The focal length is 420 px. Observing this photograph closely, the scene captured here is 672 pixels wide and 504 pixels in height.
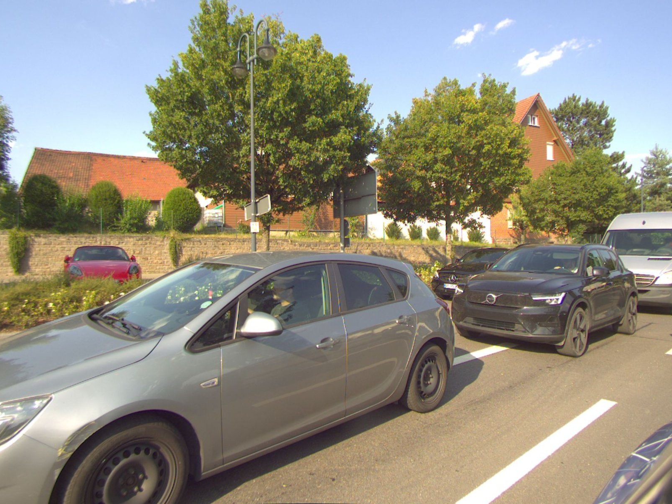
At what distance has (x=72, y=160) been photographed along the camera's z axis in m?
37.8

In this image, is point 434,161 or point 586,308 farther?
point 434,161

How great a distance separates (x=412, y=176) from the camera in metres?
18.0

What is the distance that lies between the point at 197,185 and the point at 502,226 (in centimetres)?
2795

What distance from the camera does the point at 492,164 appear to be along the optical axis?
60.3 ft

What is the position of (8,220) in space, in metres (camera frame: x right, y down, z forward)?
(-15.23, -1.40, 18.44)

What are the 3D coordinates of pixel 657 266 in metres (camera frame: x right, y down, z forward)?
(7.51, 0.31, 10.29)

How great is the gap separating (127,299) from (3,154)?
22.0 meters

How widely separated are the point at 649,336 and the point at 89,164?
42658 mm

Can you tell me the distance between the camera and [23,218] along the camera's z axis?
63.7 feet

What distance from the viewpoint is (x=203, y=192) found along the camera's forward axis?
13.4 metres

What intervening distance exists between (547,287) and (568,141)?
126 ft

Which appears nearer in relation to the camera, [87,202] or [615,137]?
[87,202]

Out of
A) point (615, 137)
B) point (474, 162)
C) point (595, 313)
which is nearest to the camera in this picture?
point (595, 313)

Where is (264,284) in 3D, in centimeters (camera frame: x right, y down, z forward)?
(-48, 21, 278)

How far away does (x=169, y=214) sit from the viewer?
21701 mm

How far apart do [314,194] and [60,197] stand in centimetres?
1448

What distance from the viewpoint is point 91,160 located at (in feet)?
127

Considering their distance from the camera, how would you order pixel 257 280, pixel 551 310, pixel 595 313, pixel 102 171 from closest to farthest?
pixel 257 280 < pixel 551 310 < pixel 595 313 < pixel 102 171

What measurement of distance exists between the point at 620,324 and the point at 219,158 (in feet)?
34.3

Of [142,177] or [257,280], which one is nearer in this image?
[257,280]

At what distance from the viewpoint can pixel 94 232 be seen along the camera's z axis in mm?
20159

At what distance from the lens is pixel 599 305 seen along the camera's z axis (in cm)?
675
